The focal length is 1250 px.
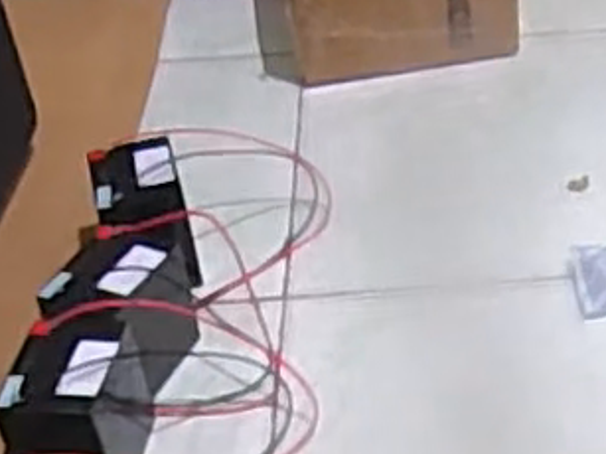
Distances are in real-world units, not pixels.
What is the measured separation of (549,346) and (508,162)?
0.817 ft

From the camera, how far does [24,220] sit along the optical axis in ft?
3.707

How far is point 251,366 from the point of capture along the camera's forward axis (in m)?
0.985

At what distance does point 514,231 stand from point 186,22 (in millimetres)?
512

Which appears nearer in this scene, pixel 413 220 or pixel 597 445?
pixel 597 445

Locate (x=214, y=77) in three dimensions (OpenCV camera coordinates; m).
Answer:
(-0.091, -0.154, 1.321)

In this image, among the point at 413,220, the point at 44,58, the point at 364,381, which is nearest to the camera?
the point at 364,381

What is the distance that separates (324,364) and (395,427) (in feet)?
0.287

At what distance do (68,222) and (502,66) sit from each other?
454 mm

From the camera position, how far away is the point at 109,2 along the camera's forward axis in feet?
4.801

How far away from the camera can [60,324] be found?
0.897 m

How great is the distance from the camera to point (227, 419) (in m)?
0.930

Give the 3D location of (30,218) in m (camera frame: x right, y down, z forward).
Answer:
(-0.237, -0.007, 1.131)

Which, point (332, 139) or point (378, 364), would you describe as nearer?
point (378, 364)

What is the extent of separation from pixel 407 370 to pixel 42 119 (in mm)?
502

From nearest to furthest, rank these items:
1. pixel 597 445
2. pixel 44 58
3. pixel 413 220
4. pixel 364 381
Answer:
pixel 597 445 → pixel 364 381 → pixel 413 220 → pixel 44 58

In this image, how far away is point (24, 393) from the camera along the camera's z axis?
2.797 ft

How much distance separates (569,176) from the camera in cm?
110.2

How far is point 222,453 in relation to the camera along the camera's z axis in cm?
90.4

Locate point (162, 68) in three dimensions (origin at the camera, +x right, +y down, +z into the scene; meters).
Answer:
(-0.145, -0.166, 1.335)

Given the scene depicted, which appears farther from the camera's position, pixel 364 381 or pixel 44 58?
pixel 44 58

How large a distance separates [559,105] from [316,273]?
0.311 meters

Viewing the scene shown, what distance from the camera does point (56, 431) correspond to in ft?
3.007
